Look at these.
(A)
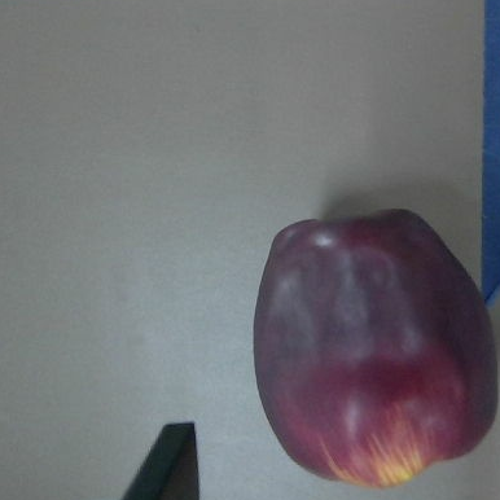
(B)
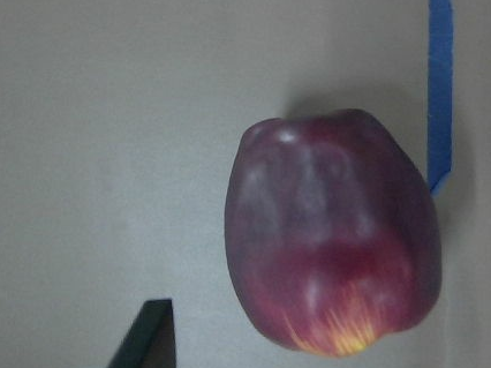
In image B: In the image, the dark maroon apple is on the right.
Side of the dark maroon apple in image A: right.
